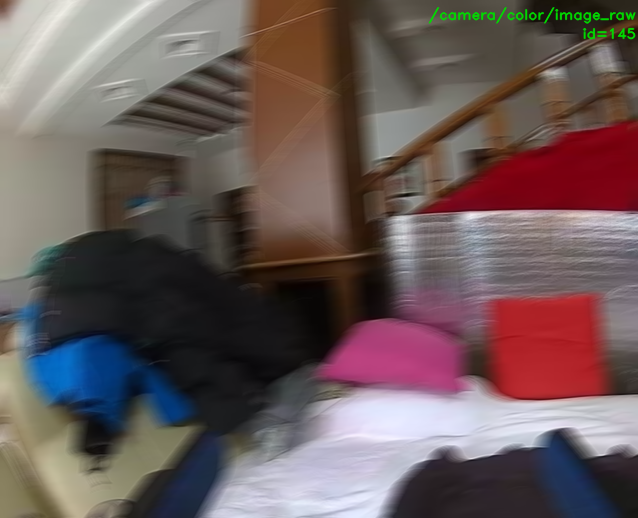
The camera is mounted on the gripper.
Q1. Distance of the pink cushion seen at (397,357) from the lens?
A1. 1.01 m

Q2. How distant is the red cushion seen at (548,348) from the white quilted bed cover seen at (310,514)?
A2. 0.91 m

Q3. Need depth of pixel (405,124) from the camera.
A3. 4.95 m

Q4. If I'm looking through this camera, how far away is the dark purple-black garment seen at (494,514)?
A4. 0.46 m

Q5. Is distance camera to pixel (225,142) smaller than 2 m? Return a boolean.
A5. False

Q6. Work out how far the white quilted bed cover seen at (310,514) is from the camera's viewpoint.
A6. 0.62 m

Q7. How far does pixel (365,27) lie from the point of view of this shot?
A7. 2.86 m

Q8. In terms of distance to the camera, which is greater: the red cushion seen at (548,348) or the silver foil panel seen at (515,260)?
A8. The silver foil panel

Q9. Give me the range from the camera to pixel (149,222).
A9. 4.65 m

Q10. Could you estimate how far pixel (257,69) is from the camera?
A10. 1.44 m

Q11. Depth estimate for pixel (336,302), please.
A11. 1.35 m

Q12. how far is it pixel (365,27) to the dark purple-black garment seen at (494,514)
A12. 3.49 m

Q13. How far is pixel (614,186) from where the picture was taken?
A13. 1.01 m

